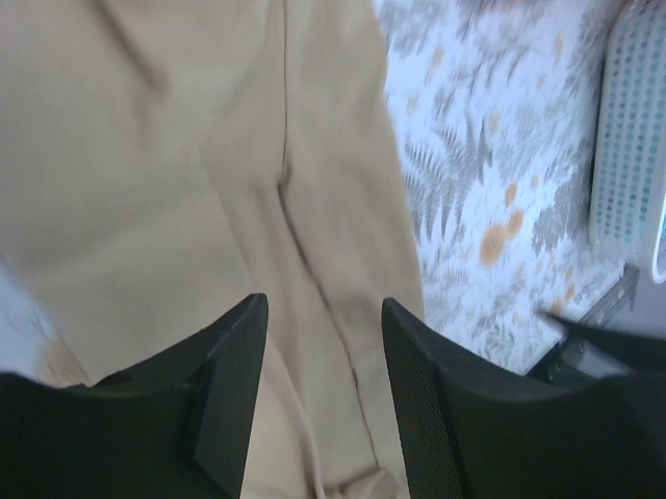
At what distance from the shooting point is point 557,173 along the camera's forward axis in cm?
45.6

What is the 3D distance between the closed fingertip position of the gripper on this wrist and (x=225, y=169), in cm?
11.6

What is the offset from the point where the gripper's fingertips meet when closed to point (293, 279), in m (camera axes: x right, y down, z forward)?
(-0.020, 0.000, 0.129)

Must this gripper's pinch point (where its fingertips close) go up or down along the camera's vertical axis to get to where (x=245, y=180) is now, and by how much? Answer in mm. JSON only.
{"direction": "up", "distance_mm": 60}

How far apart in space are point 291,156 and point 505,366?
415 mm

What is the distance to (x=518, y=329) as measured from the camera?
50.7cm

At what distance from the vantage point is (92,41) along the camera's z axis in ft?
0.579

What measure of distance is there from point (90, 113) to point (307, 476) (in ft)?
1.023

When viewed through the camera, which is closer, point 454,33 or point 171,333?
point 171,333

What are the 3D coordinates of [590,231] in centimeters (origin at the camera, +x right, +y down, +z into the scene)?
(35.0, -2.9, 53.2)

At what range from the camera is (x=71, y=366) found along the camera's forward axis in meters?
0.209

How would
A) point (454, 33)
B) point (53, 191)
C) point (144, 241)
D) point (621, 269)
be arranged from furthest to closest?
point (621, 269) → point (454, 33) → point (144, 241) → point (53, 191)

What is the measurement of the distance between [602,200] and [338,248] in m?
0.393

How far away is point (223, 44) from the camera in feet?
0.687

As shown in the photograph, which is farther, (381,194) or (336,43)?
(381,194)

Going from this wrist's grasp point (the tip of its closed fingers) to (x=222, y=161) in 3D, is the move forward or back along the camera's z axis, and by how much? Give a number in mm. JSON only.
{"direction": "forward", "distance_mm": 77}

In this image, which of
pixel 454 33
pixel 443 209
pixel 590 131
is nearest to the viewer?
pixel 454 33

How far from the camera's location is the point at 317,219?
0.907 ft

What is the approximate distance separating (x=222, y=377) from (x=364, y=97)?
23.1 centimetres

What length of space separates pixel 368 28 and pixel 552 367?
0.536m

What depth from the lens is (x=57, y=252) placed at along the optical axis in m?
0.191

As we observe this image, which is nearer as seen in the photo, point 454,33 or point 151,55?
point 151,55

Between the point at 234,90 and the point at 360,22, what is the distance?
0.098 metres

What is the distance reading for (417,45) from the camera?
28.6 cm

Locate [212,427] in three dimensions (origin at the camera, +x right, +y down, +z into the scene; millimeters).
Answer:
(-22, 34, 80)

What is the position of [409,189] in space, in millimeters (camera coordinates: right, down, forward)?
(67, -50, 321)

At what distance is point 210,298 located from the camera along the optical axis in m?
0.245
